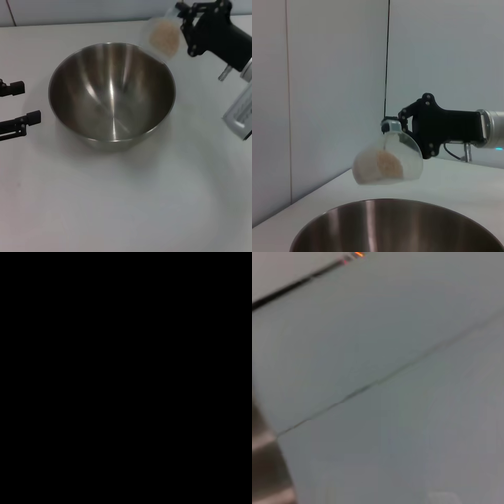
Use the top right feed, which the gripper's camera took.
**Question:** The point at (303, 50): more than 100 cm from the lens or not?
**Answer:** No.

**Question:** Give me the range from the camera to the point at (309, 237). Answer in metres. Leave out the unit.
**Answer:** 0.353

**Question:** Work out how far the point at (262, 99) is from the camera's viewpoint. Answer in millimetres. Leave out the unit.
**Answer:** 522

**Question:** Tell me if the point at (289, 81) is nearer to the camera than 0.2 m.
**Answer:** No.

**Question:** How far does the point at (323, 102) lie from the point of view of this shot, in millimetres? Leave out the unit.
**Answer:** 672

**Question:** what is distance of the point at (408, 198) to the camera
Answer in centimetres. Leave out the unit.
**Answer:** 65.0

